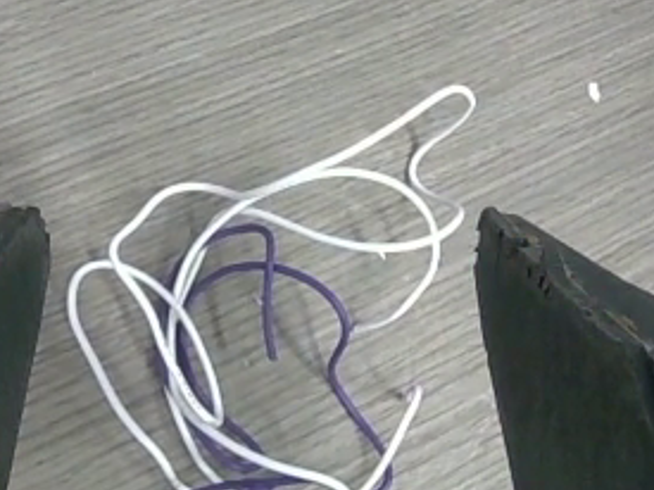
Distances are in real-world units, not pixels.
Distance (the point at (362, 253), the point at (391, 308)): 1.6 centimetres.
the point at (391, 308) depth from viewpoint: 24.3 centimetres.
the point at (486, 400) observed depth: 25.2 centimetres.
